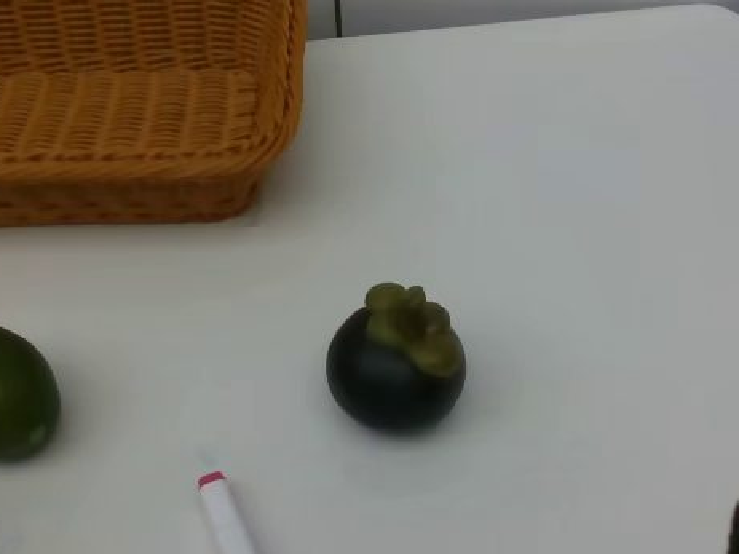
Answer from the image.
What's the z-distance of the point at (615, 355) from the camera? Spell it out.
Forty-six centimetres.
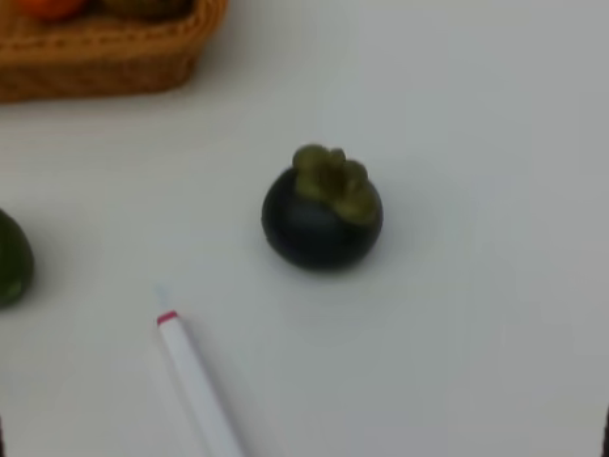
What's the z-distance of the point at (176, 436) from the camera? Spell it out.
Thirty-seven centimetres.
